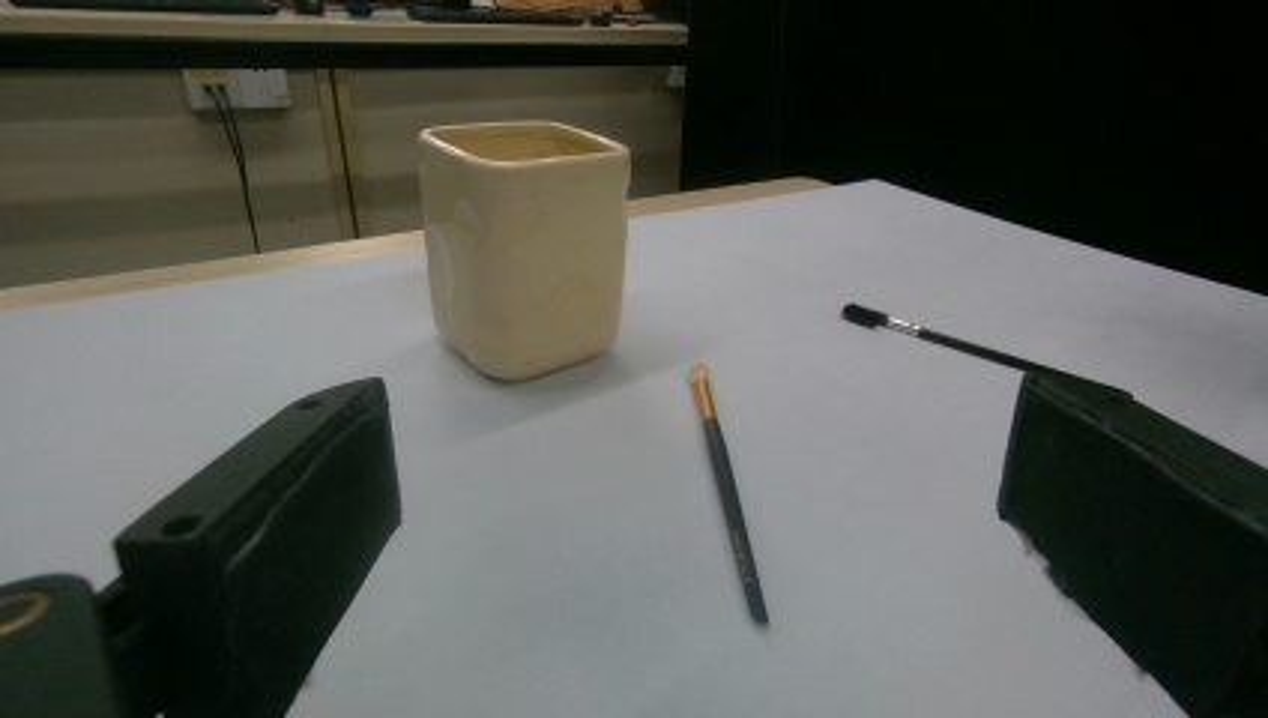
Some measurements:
Grasp planning: width of the cup, in m? Tell me briefly.

Looks like 0.096 m.

I need the length of the cup. (Unit: m) Tell me briefly.

0.138 m end to end.

How far off is the cup from whoever took this picture, in m? Tell me briefly.

The cup sits about 0.270 m away.

